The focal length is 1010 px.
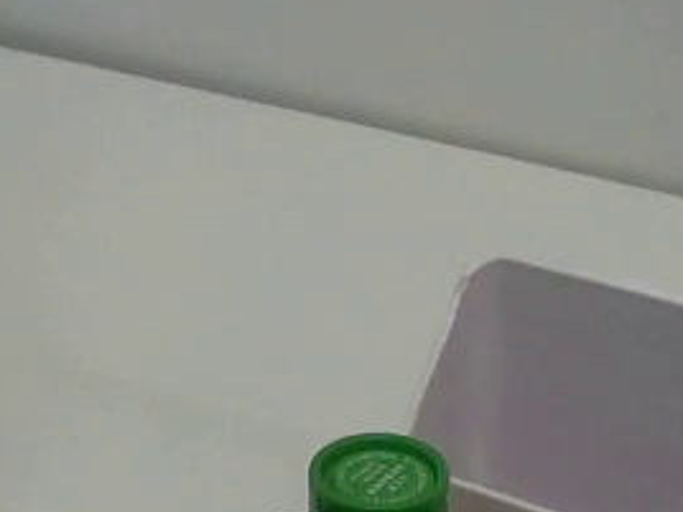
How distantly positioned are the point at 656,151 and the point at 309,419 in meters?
0.20

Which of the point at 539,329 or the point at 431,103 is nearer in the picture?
the point at 539,329

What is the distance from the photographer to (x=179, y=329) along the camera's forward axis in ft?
1.32

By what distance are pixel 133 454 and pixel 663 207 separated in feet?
0.80

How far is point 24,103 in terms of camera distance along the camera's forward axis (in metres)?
0.53

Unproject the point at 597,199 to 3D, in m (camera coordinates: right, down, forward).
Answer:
(0.111, -0.024, 0.437)

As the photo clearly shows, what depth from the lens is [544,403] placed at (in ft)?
0.79

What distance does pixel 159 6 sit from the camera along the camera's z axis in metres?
0.52

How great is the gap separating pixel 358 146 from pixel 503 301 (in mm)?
262

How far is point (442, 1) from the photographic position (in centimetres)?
44.1

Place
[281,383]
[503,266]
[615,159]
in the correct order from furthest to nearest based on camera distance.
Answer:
[615,159] → [281,383] → [503,266]

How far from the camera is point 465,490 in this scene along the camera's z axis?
0.20 m

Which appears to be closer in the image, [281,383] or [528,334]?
[528,334]

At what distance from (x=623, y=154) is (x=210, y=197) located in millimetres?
184

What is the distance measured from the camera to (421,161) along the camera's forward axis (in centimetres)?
46.8

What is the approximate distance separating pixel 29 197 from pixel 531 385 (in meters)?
0.31

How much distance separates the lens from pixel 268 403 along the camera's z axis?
372 millimetres

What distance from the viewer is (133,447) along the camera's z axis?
36.2 cm

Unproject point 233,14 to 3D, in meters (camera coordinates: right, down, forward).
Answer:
(-0.050, -0.112, 0.499)

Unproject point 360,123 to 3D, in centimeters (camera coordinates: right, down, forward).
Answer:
(1.0, -6.3, 50.4)

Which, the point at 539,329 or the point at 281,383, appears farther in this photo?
the point at 281,383

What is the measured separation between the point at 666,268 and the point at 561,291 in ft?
0.66

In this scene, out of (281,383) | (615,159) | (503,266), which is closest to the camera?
(503,266)
